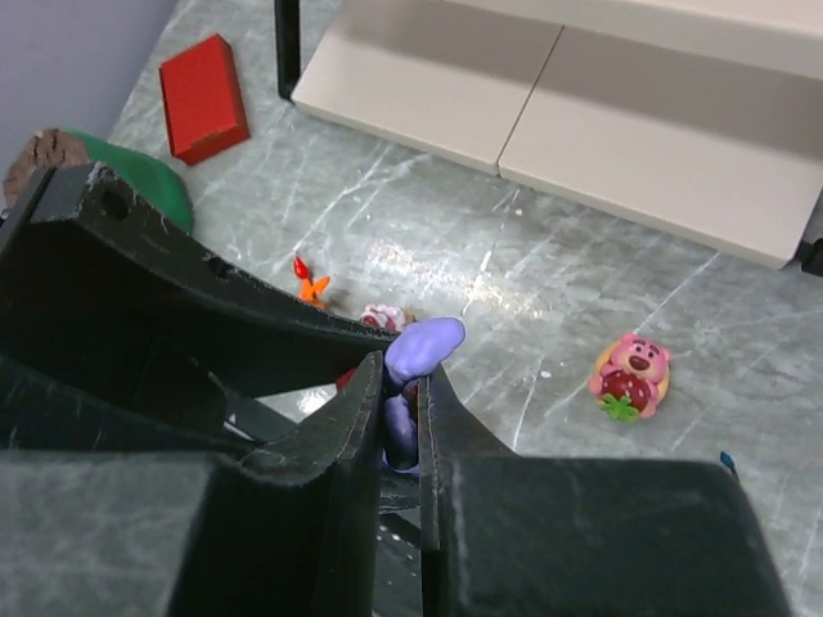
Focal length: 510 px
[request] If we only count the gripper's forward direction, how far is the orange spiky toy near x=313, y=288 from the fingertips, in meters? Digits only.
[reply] 0.220
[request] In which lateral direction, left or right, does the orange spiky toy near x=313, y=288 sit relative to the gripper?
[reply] left
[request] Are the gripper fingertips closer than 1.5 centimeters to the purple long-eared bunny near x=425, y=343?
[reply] No
